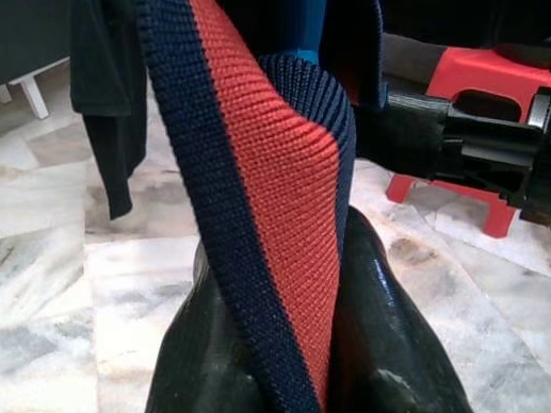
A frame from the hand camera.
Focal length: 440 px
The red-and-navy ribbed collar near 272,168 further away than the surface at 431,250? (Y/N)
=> N
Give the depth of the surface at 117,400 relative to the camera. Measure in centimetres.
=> Approximately 86.5 cm.
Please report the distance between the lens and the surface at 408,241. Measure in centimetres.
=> About 120.4 cm from the camera.
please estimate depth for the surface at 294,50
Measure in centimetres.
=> It's about 7.0 cm away.
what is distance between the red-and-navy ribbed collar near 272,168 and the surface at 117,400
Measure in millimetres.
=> Roughly 962 mm in a straight line.
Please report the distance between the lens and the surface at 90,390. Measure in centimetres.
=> Approximately 87.7 cm.
